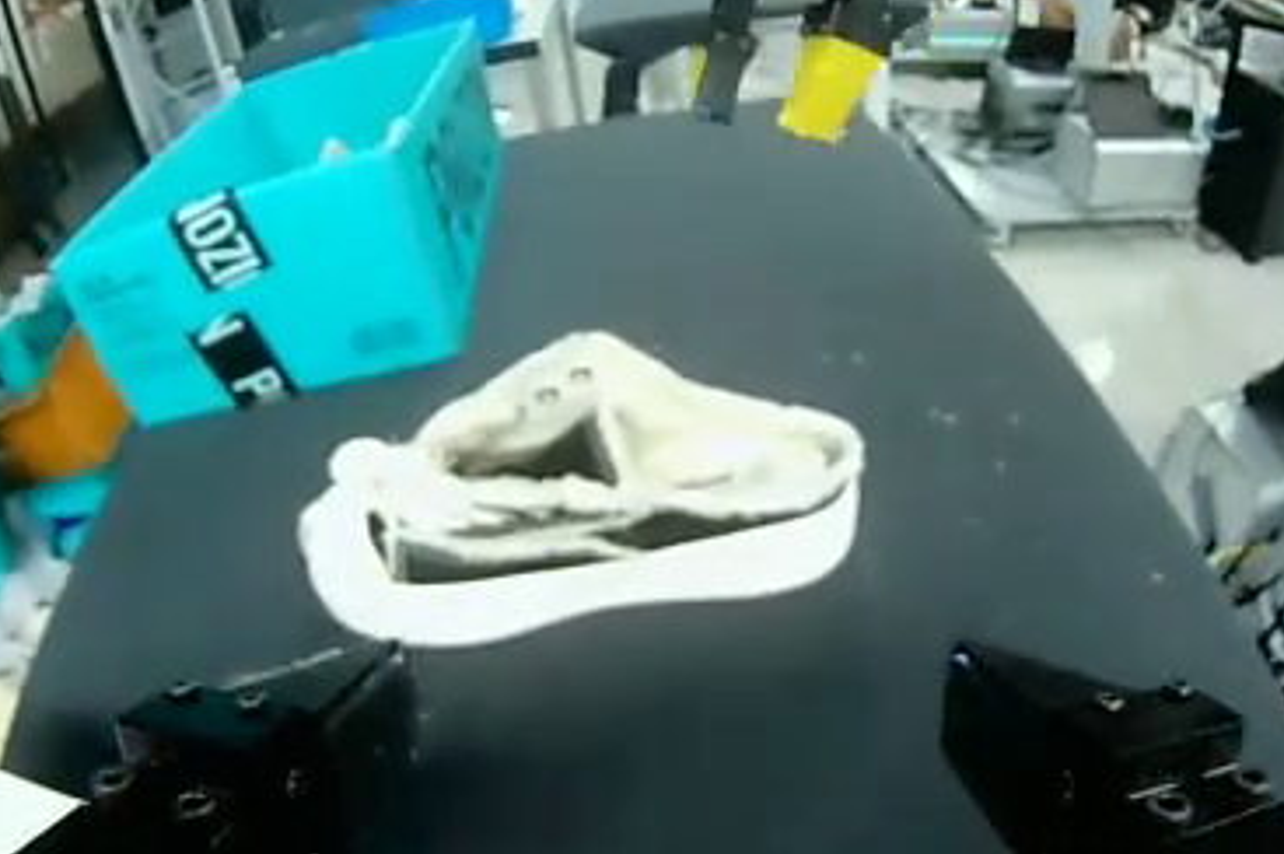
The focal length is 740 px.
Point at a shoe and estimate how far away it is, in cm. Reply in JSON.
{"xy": [558, 519], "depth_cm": 28.8}
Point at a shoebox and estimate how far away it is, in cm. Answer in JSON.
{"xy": [292, 253], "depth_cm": 41.6}
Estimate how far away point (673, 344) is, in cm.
47.3
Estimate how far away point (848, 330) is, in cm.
46.4
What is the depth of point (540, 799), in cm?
26.3
